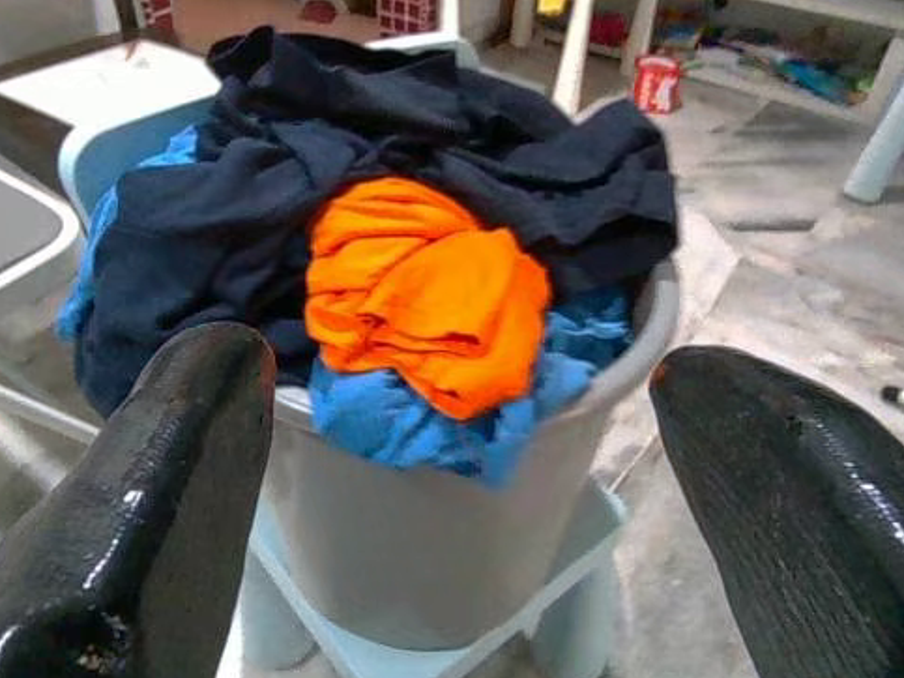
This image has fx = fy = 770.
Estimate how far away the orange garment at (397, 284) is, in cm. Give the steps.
True span: about 13.4 cm
Endpoints: (313, 251), (539, 341)
Span in pixels = sqrt((539 - 313)^2 + (341 - 251)^2) = 243 px
Depth = focal length * true span / span in pixels = 770 * 13.4 / 243 = 42.5 cm
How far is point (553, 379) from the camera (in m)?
0.401
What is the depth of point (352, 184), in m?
0.458
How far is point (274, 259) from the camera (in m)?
0.417
